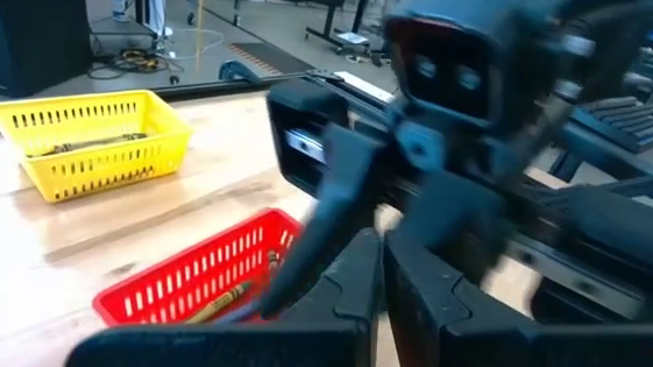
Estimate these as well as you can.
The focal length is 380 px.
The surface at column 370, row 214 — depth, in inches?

Approximately 6.3in.

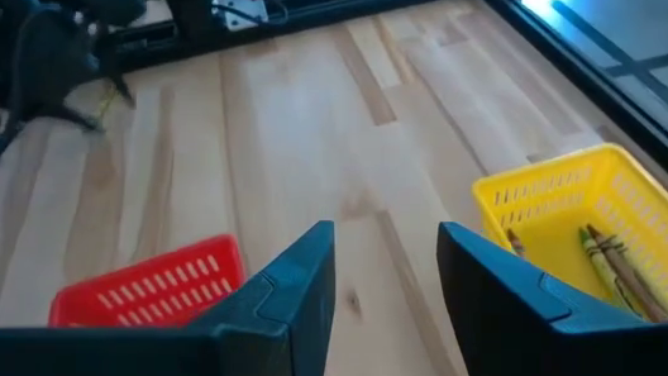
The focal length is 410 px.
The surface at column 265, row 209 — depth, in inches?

Approximately 13.8in.

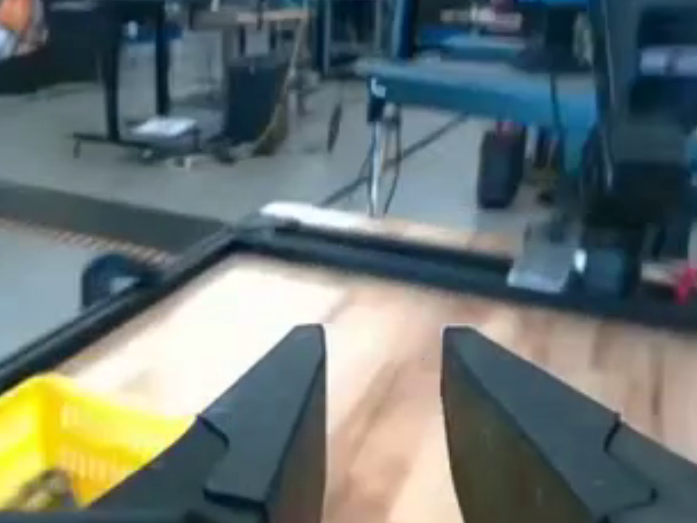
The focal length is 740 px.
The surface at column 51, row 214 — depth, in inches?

Approximately 133.2in.

